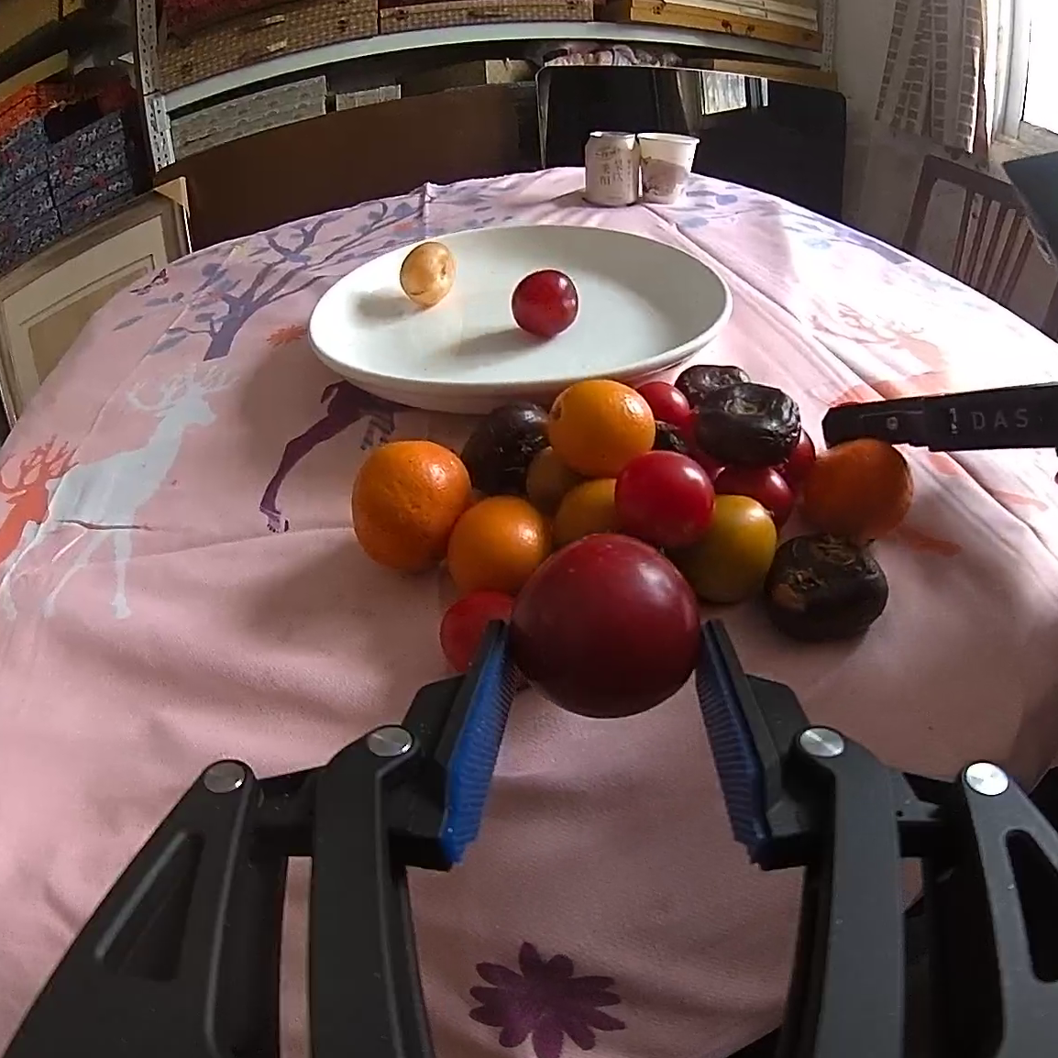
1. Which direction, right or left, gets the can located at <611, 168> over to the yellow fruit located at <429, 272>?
Left
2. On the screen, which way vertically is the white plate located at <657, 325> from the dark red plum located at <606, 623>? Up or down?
Up
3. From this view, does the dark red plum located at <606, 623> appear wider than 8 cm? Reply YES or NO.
NO
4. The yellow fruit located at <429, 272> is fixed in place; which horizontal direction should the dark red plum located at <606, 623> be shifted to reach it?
Left
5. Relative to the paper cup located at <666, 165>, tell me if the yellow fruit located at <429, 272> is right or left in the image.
Left
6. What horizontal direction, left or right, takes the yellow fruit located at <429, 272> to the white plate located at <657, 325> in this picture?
Right
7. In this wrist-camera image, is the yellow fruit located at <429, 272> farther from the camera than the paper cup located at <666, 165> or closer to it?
Closer
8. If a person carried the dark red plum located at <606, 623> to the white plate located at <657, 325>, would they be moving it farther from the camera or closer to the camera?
Farther
